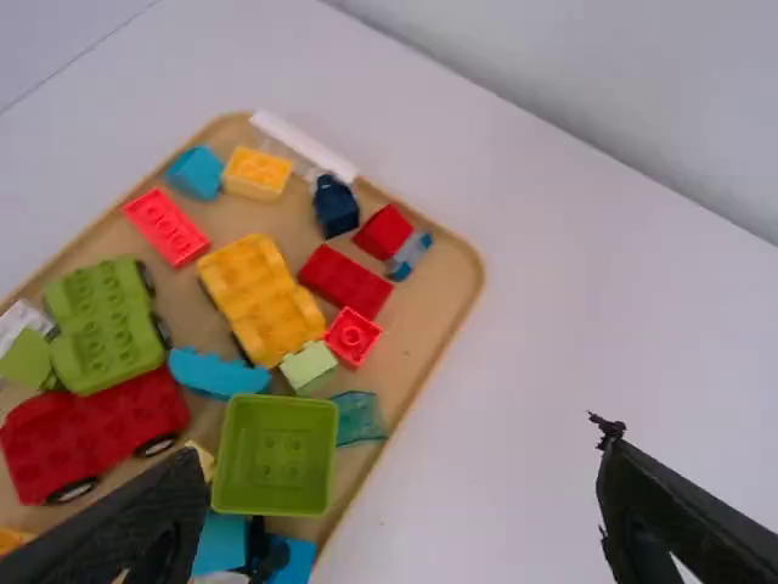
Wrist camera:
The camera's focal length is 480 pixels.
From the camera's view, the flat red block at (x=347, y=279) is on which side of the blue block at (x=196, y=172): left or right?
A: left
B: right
B

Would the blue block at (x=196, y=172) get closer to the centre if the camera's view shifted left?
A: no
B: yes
B

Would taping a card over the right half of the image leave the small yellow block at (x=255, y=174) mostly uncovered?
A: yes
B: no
A

